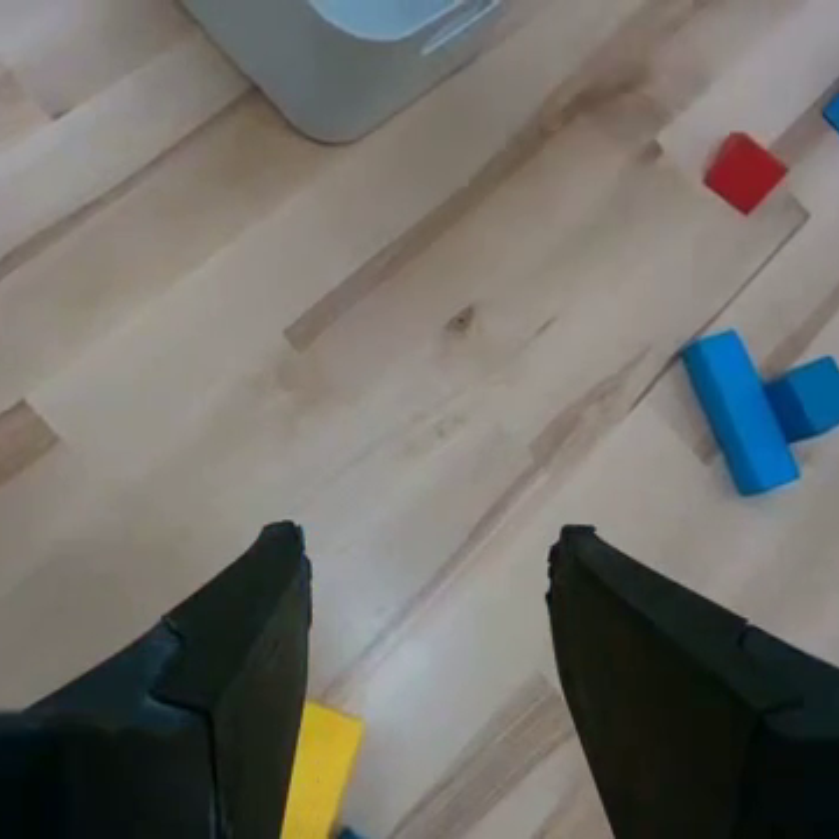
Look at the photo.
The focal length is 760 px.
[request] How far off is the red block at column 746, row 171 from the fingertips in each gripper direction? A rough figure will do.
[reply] 7 inches to the right, 2 inches up, 12 inches forward.
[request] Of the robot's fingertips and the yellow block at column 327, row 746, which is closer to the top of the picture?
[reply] The robot's fingertips are closer to the top edge than the yellow block at column 327, row 746.
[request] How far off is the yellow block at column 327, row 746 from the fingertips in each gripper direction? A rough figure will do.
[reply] 1 inch to the left, 6 inches down, 5 inches forward.
